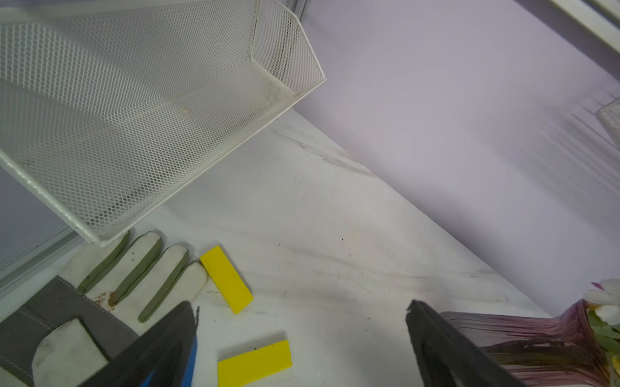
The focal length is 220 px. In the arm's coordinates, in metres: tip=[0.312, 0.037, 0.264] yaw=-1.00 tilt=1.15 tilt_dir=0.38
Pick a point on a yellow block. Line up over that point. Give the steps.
Yellow block: pixel (233, 289)
Going straight down, the gripper lands at: (230, 346)
Error right in the image ≈ -0.009 m
Error up in the image ≈ 0.063 m
Image right, in the arm's axes = (cos(yaw), sin(yaw)) = (cos(-1.00), sin(-1.00)) = (0.540, -0.841)
Image up, in the arm's axes = (-sin(yaw), cos(yaw)) = (0.841, 0.540)
Move = error right * image right + error up * image up = -0.009 * (0.540, -0.841) + 0.063 * (0.841, 0.540) = (0.048, 0.042) m
New position = tip + move = (0.312, 0.037) + (0.048, 0.042) = (0.360, 0.079) m
Length of the move = sqrt(0.048^2 + 0.042^2) = 0.064 m
Already lined up (within 0.02 m)? 0.064 >= 0.02, so no
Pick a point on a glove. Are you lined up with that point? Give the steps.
Glove: pixel (121, 284)
Going straight down, the gripper lands at: (230, 346)
Error right in the image ≈ -0.142 m
Error up in the image ≈ 0.058 m
Image right, in the arm's axes = (cos(yaw), sin(yaw)) = (cos(-1.00), sin(-1.00)) = (0.540, -0.841)
Image up, in the arm's axes = (-sin(yaw), cos(yaw)) = (0.841, 0.540)
Move = error right * image right + error up * image up = -0.142 * (0.540, -0.841) + 0.058 * (0.841, 0.540) = (-0.028, 0.151) m
New position = tip + move = (0.312, 0.037) + (-0.028, 0.151) = (0.284, 0.188) m
Length of the move = sqrt((-0.028)^2 + 0.151^2) = 0.154 m
Lined up (within 0.02 m)? 0.154 >= 0.02, so no
